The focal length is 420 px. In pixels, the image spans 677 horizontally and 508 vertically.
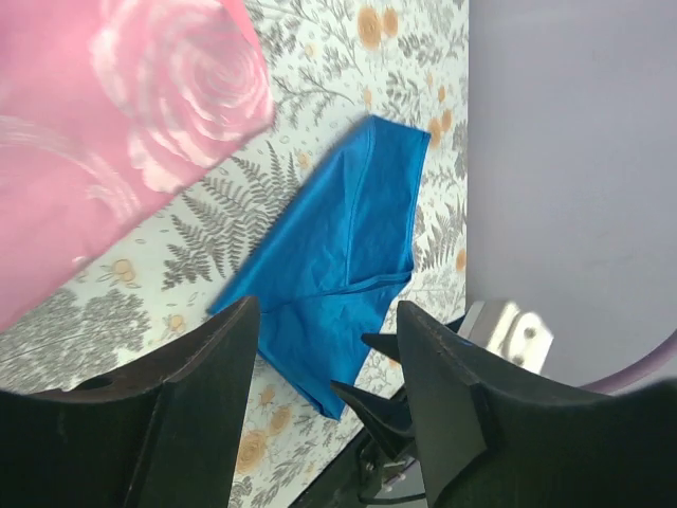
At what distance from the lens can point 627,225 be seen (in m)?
0.58

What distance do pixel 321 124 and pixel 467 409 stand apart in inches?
13.84

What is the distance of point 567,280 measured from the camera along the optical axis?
66.3cm

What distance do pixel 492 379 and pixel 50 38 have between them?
0.26 meters

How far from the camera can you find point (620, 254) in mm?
600

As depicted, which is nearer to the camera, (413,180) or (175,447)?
(175,447)

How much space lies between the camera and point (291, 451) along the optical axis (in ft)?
1.44

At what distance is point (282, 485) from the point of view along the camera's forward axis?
1.434 ft

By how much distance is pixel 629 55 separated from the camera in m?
0.52

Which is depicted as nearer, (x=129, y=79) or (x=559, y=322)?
(x=129, y=79)

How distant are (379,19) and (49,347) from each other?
416 mm

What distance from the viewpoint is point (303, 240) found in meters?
0.39

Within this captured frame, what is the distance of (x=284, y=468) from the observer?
434 mm

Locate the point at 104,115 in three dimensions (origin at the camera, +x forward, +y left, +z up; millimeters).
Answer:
(236, 130, 81)

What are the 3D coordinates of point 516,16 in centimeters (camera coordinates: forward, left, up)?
(57.7, -26.2, 33.9)

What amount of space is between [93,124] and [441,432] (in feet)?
0.79

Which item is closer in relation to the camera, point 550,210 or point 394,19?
point 394,19
